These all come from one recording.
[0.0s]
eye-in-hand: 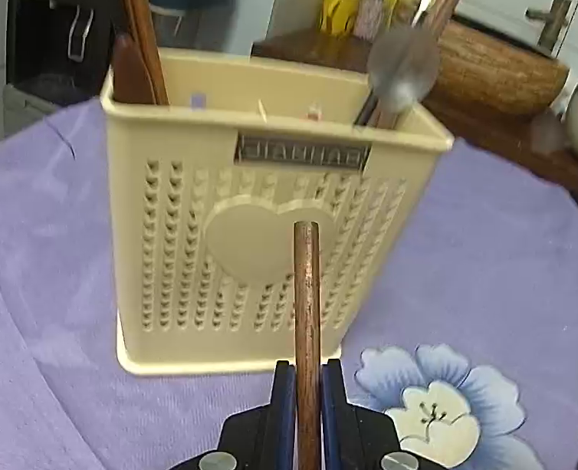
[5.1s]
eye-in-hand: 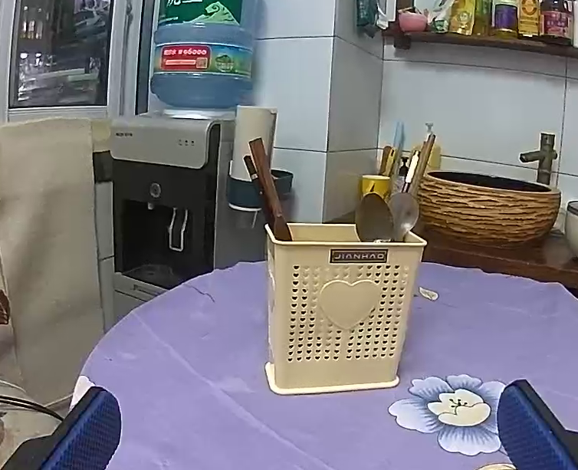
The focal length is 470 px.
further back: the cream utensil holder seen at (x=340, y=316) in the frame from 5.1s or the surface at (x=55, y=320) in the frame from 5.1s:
the surface at (x=55, y=320) in the frame from 5.1s
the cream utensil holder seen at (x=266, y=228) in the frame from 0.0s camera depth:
19.5 cm
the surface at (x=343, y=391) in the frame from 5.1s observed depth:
44.7 cm
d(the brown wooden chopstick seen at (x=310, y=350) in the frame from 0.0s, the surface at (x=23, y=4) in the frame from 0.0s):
95.6 cm
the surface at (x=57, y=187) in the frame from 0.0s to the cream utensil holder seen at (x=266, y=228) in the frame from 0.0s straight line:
23.9 cm
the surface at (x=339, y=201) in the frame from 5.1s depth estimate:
129.5 cm
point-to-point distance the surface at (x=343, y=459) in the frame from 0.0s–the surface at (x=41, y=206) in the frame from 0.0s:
32.4 cm
